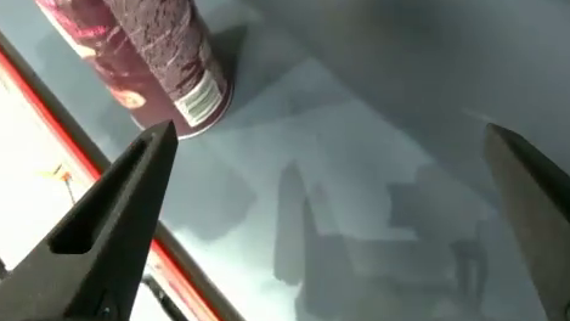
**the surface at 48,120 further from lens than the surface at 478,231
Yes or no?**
Yes

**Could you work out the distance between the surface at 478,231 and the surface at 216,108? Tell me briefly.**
Roughly 7.0 inches in a straight line.

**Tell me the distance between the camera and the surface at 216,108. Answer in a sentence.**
It's roughly 10.3 inches from the lens.

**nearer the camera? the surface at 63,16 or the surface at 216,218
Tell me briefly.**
The surface at 63,16, it seems.

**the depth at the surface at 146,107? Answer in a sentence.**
It's about 8.9 inches away.

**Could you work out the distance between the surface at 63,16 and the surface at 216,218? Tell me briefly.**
~5.3 inches

